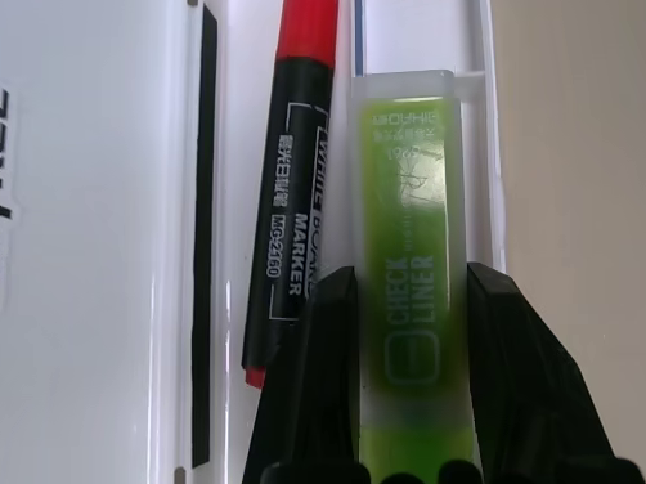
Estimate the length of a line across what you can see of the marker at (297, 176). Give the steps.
Physical size ~ 1.7 cm
Opposite edges: (263, 173), (324, 180)
Apparent size = sqrt((324 - 263)**2 + (180 - 173)**2) = 61 px
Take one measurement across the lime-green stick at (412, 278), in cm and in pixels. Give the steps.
Physical size ~ 2.2 cm
Opposite edges: (359, 279), (465, 278)
Apparent size = sqrt((465 - 359)**2 + (279 - 278)**2) = 106 px
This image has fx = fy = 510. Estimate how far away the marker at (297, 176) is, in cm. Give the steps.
Distance from the camera = focal length * physical size / apparent size = 510 * 1.7 / 61 = 14.2 cm
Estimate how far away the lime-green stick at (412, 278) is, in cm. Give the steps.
Distance from the camera = focal length * physical size / apparent size = 510 * 2.2 / 106 = 10.6 cm
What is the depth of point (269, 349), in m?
0.133
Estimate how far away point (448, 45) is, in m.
0.151
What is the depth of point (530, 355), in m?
0.083
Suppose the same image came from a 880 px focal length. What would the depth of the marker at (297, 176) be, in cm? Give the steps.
Distance from the camera = focal length * physical size / apparent size = 880 * 1.7 / 61 = 24.5 cm
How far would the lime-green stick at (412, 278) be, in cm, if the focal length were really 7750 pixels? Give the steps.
Distance from the camera = focal length * physical size / apparent size = 7750 * 2.2 / 106 = 160.8 cm
